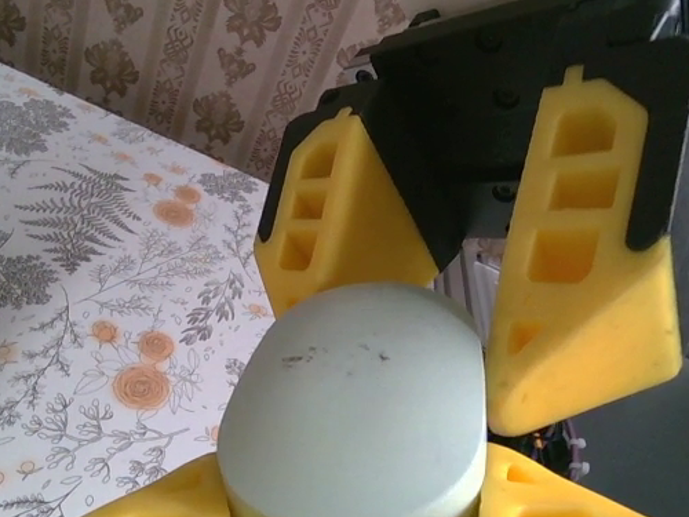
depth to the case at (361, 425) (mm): 72
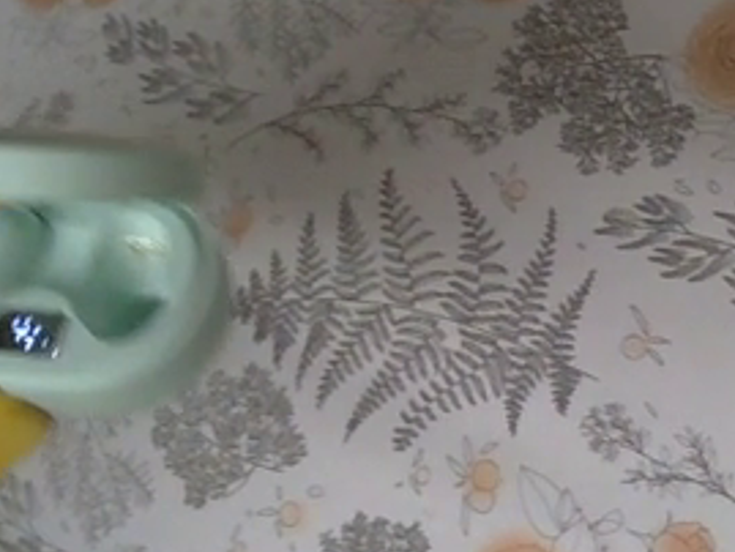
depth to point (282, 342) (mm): 420
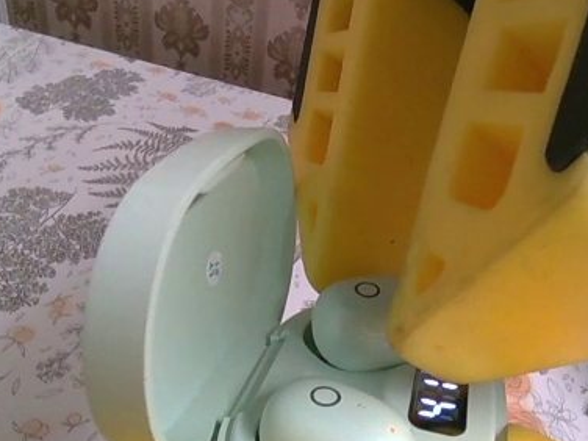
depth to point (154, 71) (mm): 683
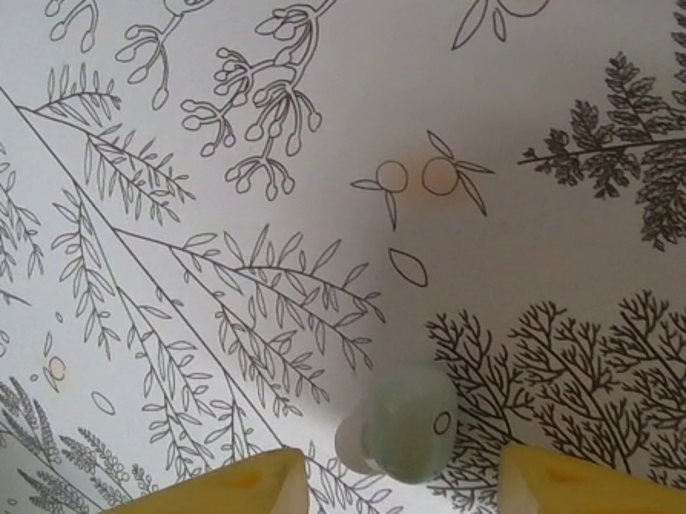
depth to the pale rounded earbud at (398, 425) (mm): 102
